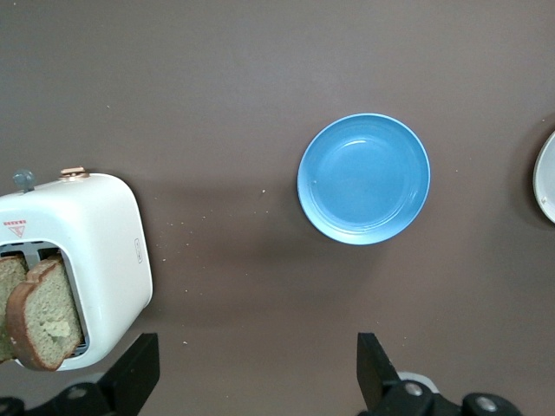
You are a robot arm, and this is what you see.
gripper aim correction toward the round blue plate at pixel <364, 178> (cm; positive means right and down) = (13.8, -8.3)
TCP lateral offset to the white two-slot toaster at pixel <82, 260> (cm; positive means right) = -21.3
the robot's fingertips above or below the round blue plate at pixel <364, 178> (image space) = below
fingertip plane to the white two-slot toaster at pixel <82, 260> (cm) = 21.1
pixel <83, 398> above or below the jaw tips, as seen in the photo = below
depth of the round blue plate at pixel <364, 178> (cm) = 51.4
